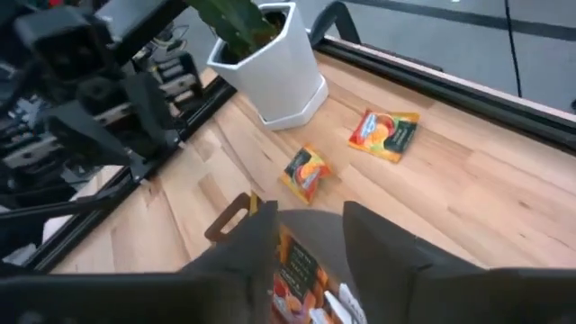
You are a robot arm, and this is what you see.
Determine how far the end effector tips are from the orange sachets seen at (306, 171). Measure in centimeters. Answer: 28.2
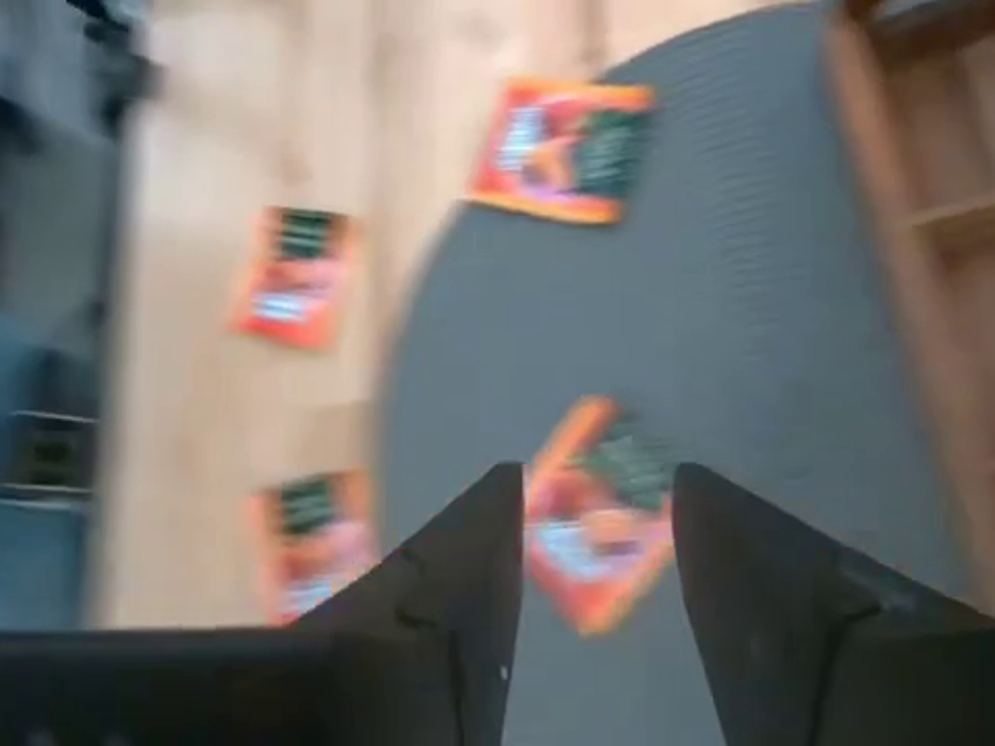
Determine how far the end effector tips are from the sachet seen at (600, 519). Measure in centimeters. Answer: 17.0
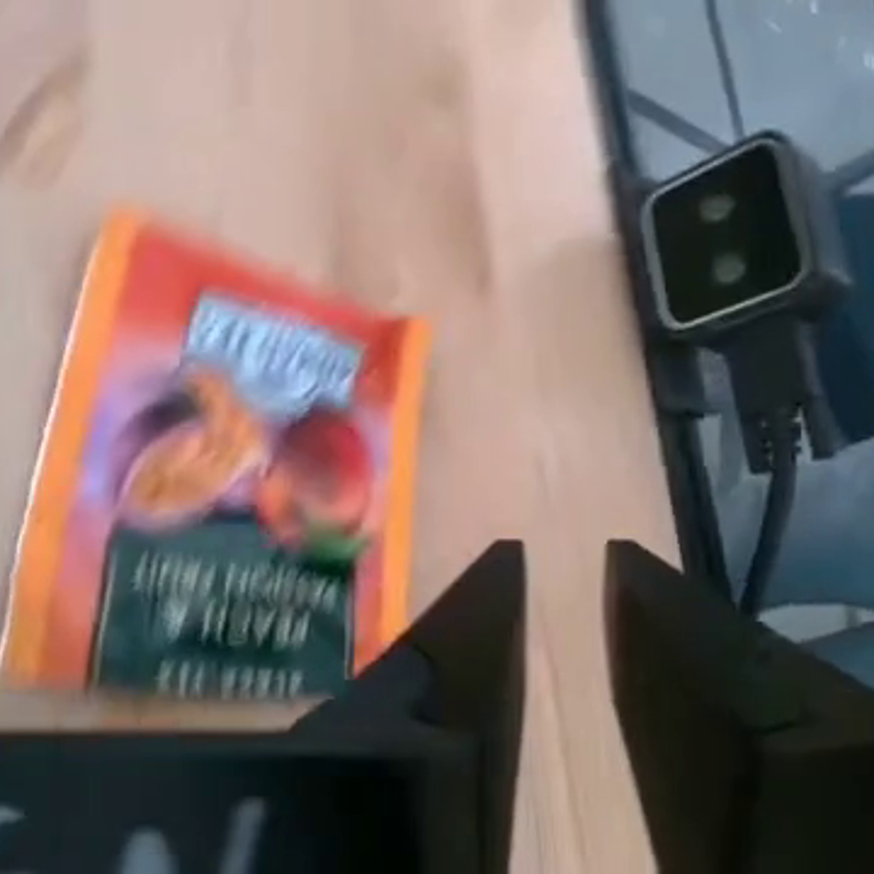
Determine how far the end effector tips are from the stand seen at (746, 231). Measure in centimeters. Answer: 13.7
